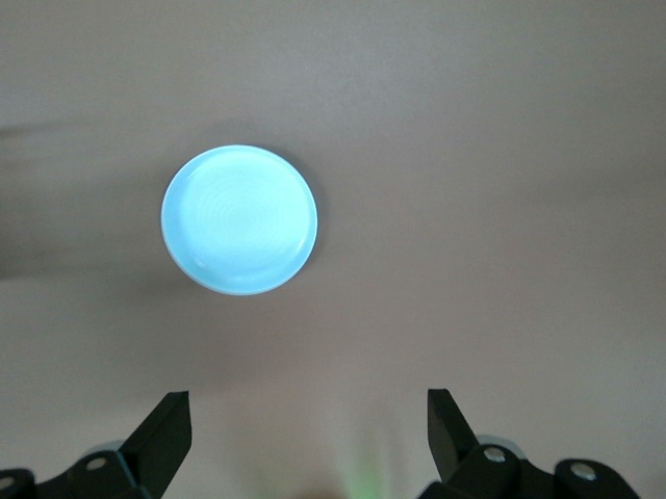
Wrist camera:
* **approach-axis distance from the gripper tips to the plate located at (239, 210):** 34.7 cm
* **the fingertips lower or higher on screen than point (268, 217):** Lower
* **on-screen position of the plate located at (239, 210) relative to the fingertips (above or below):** Above
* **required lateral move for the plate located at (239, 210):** Left
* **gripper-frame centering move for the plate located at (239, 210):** 10.4 cm to the left, then 7.1 cm up
